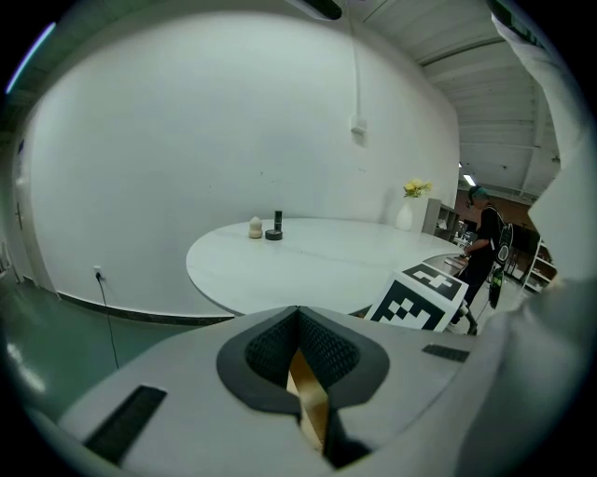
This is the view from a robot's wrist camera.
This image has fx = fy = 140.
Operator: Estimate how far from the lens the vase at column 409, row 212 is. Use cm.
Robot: 71.9 centimetres
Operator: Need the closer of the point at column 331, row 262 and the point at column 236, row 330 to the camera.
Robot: The point at column 236, row 330
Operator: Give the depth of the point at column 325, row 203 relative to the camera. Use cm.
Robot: 79.8 centimetres
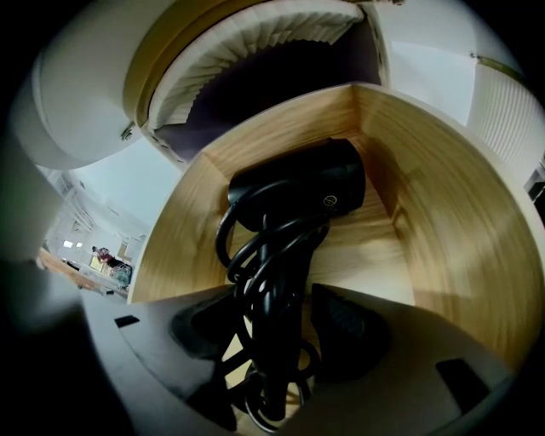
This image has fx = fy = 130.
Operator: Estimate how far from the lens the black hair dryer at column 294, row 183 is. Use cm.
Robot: 9.3 centimetres
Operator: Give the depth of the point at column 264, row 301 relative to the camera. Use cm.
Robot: 8.2 centimetres
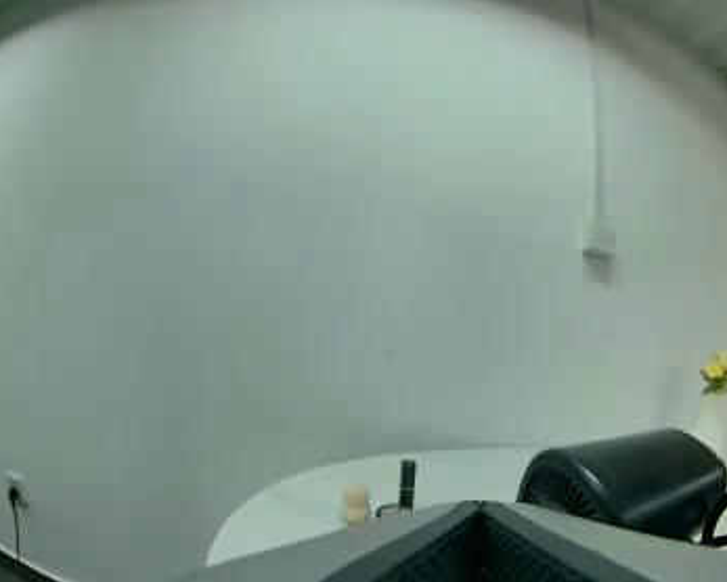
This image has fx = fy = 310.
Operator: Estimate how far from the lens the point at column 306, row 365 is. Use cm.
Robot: 74.7 centimetres
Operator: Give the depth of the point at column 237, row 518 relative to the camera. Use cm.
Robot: 36.9 centimetres
